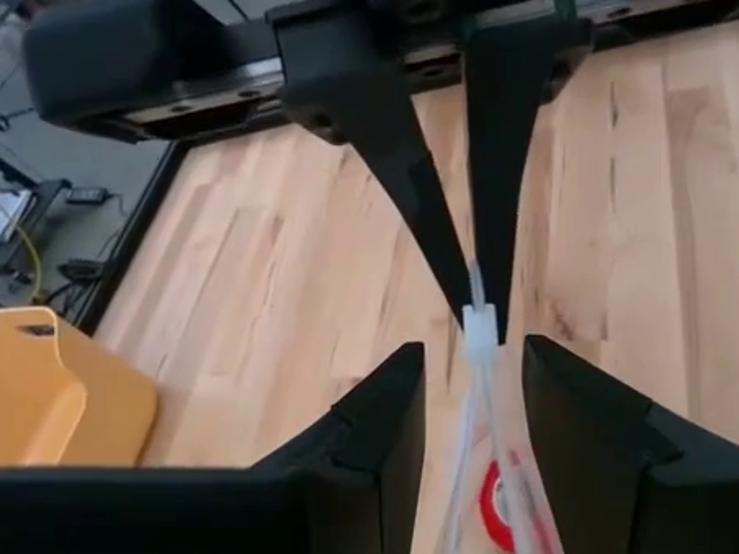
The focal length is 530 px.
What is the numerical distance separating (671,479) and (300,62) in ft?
0.369

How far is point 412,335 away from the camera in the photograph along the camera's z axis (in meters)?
0.409

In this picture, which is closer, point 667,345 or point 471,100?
point 471,100

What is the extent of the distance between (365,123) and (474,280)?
0.159 ft

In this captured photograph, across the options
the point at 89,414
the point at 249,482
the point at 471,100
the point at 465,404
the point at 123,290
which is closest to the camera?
the point at 249,482

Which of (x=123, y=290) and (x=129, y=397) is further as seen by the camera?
(x=123, y=290)

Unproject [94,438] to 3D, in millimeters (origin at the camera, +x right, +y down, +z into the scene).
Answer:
(-210, 125, 429)

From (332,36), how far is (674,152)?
356mm

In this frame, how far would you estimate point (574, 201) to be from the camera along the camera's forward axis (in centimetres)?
40.3

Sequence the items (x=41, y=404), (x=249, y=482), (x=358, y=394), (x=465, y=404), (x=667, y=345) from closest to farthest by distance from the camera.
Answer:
(x=249, y=482) < (x=358, y=394) < (x=667, y=345) < (x=465, y=404) < (x=41, y=404)

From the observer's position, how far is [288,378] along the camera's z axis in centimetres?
44.7

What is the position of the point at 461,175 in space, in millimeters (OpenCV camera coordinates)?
(85, -92, 475)

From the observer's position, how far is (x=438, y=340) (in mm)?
396

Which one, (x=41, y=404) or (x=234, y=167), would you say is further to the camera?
(x=234, y=167)

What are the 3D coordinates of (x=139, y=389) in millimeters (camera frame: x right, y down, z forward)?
(-197, 98, 480)

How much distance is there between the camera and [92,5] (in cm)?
12.5

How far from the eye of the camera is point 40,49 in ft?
0.413

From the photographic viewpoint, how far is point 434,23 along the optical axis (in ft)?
0.429

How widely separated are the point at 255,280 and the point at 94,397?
0.170 m

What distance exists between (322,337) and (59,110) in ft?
1.105

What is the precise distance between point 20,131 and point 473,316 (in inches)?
179.71

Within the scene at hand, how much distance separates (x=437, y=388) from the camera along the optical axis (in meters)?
0.376

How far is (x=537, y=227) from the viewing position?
0.407 metres
